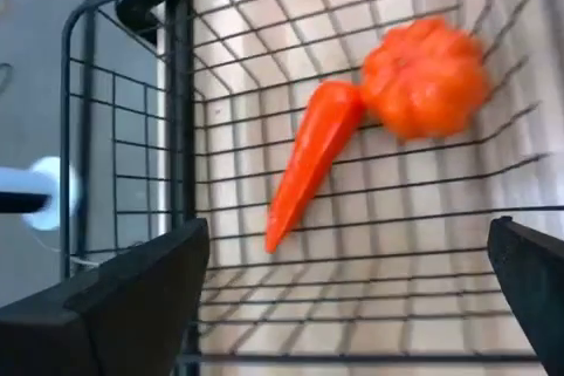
If rows were numbered upward starting from the bottom edge, which of the long orange carrot located at (313, 156) or the ribbed orange pumpkin-shaped pepper located at (427, 75) would be in a higher-numbered row? the ribbed orange pumpkin-shaped pepper
From the camera's view, which of the two is not the leftmost: the ribbed orange pumpkin-shaped pepper located at (427, 75) or the long orange carrot located at (313, 156)? the ribbed orange pumpkin-shaped pepper
In photo terms, if a rope tied to the ribbed orange pumpkin-shaped pepper located at (427, 75) is pulled rightwards, does the ribbed orange pumpkin-shaped pepper located at (427, 75) move toward the centre or away from the centre? away from the centre
